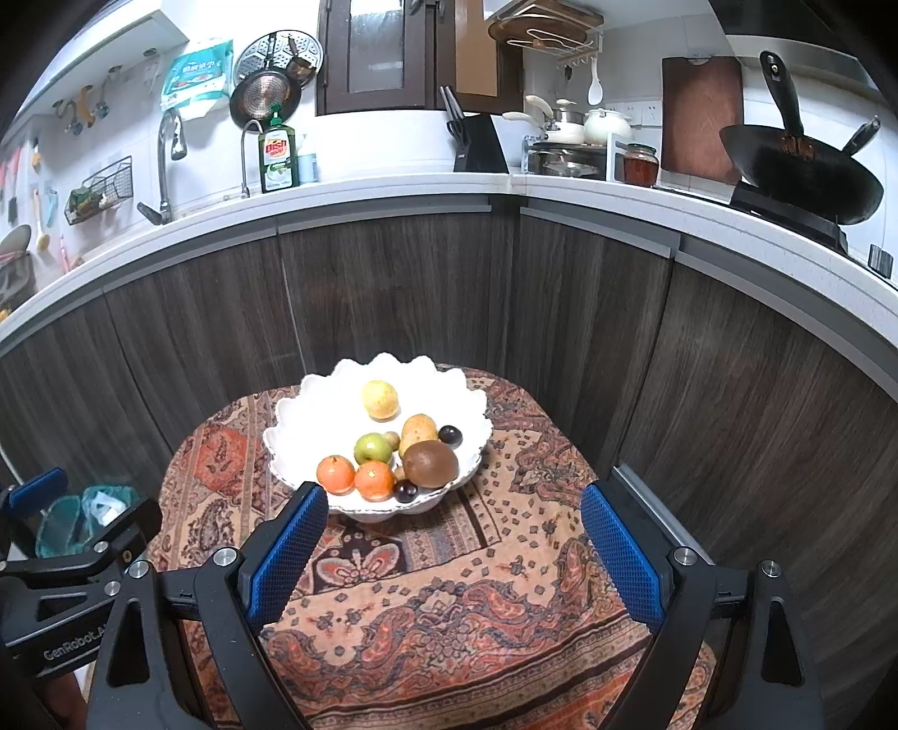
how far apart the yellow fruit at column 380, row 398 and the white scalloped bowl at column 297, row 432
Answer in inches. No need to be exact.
5 in
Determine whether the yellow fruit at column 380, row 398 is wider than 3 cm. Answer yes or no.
yes
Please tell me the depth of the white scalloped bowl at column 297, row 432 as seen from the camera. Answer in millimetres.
428 mm
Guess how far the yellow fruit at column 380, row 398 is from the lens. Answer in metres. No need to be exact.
0.47 m
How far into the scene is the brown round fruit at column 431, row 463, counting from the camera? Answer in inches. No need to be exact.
14 in
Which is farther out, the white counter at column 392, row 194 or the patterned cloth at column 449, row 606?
the white counter
